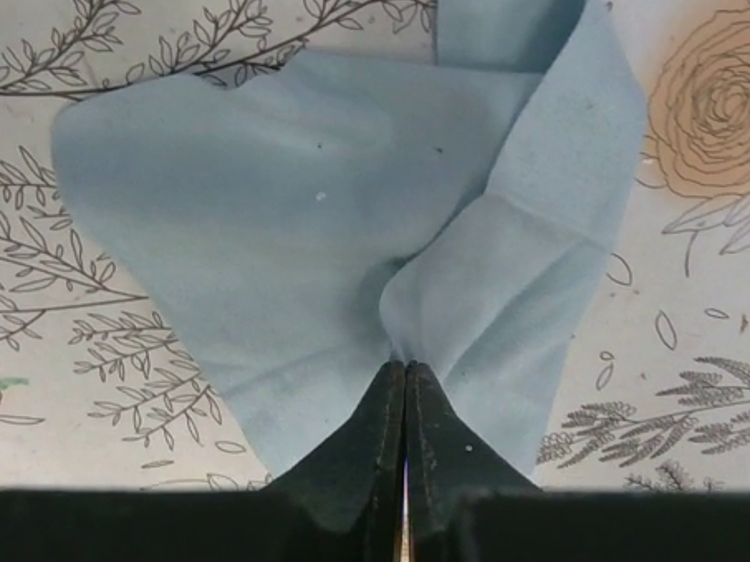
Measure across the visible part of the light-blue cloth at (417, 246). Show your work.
Real span ≈ 10.9 cm
Edges: (176, 334), (635, 167)
Span in the image = √((635 − 176)² + (334 − 167)²) = 488 px
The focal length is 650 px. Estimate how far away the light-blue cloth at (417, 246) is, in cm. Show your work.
Distance from the camera = focal length × real span ÷ span in the image = 650 × 10.9 ÷ 488 = 14.5 cm
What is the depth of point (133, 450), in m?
0.161
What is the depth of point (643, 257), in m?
0.155
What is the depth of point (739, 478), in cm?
19.9
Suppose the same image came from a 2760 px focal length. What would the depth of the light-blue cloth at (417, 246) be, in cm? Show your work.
Distance from the camera = focal length × real span ÷ span in the image = 2760 × 10.9 ÷ 488 = 61.6 cm
